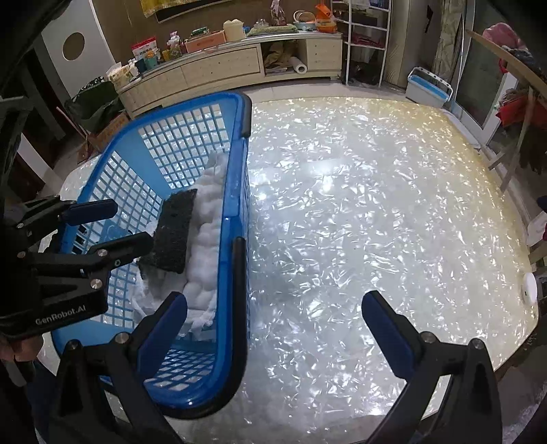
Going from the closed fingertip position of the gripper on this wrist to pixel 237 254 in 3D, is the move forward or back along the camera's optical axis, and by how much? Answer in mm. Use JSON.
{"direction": "back", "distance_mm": 33}

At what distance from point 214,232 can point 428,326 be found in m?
0.256

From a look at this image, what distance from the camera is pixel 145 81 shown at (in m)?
1.008

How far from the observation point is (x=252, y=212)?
0.263m

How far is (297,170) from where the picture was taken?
29.0 cm

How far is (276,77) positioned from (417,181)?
144.6cm

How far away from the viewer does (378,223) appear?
23.9 centimetres

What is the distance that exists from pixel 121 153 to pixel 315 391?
34.0 centimetres

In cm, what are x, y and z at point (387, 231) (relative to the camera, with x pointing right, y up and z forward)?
(13.9, 0.1, 23.3)

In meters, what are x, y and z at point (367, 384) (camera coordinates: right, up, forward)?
(0.095, -0.156, 0.157)

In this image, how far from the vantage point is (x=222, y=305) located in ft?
0.284

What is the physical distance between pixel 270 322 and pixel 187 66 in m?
1.602

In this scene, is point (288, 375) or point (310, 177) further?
point (310, 177)

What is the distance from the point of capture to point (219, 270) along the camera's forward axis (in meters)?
0.095

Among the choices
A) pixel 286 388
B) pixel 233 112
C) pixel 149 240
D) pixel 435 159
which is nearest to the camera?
pixel 149 240

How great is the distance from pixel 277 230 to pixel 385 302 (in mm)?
173

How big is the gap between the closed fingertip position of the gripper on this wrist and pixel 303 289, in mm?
92

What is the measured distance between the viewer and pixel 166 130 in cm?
20.2

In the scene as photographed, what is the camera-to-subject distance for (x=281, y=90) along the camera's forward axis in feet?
4.021

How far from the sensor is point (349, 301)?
20.2 cm

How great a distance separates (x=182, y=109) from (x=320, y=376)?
31.7 cm

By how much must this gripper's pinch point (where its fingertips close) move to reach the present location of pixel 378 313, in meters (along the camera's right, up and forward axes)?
(0.048, -0.002, -0.044)

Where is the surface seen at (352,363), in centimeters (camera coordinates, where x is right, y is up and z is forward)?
(7.8, -13.2, 17.1)

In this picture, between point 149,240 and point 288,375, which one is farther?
point 288,375

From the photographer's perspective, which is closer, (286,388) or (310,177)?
(286,388)

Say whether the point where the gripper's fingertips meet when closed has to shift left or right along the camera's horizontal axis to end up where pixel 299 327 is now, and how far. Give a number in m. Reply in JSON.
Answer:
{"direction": "right", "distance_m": 0.024}

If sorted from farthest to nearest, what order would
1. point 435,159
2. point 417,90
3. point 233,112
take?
point 417,90, point 435,159, point 233,112
